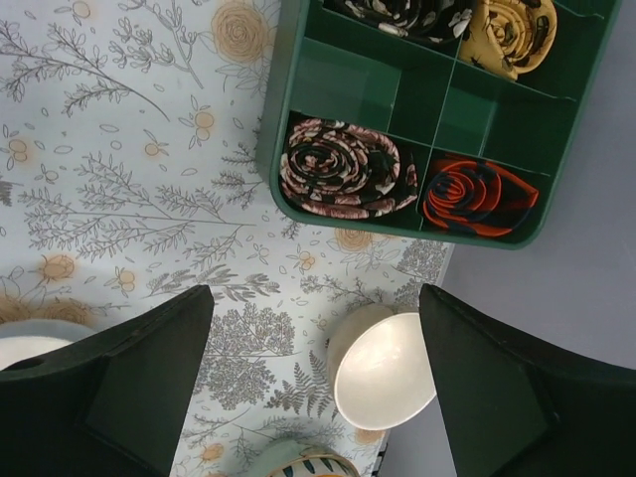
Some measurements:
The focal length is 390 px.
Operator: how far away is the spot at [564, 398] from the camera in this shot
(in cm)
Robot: 6.1 cm
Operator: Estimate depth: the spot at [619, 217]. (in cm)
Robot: 29.7 cm
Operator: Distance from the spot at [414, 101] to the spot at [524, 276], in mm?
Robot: 194 mm
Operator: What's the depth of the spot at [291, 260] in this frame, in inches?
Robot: 13.3 in
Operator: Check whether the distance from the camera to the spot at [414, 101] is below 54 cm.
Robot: yes
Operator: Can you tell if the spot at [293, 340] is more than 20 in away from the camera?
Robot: no
